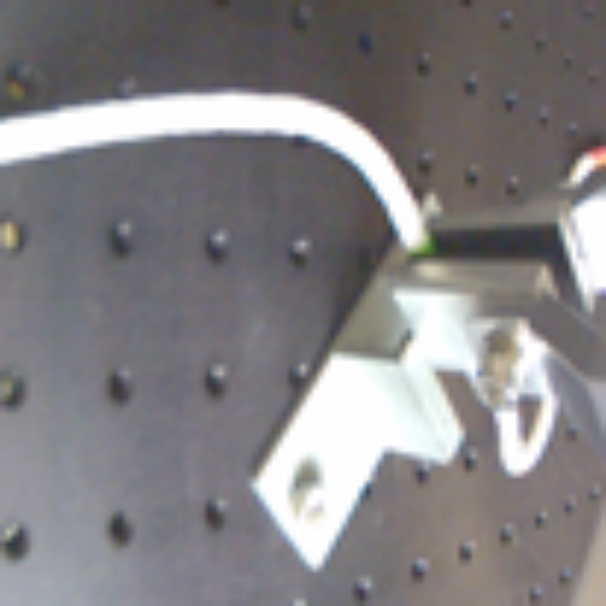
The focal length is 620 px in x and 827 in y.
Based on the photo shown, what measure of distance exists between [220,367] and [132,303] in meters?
0.026

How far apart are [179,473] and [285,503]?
3.0cm

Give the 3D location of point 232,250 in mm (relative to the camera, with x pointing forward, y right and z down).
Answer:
(149, -17, -10)

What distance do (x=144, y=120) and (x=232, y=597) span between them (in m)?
0.089

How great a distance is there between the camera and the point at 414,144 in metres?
0.188

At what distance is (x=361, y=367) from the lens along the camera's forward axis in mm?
159

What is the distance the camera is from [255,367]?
0.152 metres

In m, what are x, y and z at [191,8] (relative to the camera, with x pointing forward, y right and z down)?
(0.142, -0.027, -0.054)

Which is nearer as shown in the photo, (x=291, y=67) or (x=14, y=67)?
(x=14, y=67)

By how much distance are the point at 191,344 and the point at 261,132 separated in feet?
0.145

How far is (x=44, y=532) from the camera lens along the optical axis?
4.73 inches

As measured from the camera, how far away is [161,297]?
0.138 m

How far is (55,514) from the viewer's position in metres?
0.122

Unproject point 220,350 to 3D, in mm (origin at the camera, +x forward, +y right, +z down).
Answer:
(147, -20, 8)

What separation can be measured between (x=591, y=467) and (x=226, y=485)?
0.188 m

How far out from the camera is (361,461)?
0.560ft

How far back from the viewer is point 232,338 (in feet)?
0.487

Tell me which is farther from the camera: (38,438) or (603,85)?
(603,85)

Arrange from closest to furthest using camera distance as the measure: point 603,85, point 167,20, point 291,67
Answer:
1. point 167,20
2. point 291,67
3. point 603,85

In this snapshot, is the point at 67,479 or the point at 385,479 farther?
the point at 385,479

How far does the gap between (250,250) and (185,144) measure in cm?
2.5

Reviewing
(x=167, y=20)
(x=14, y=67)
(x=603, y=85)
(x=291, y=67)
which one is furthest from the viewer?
(x=603, y=85)

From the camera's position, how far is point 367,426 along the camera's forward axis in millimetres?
172
